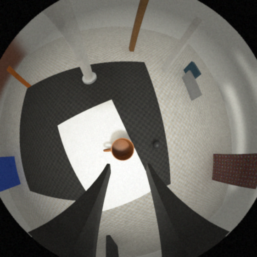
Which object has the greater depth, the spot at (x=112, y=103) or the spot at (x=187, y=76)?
the spot at (x=187, y=76)
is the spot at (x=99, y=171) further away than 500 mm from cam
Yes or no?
no
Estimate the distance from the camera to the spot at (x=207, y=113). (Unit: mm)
1797 mm
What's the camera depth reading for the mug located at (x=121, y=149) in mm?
435 mm
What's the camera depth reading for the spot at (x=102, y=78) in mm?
485 mm
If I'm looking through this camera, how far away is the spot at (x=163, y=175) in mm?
448 mm
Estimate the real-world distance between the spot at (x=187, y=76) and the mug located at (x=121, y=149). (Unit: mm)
2323 mm
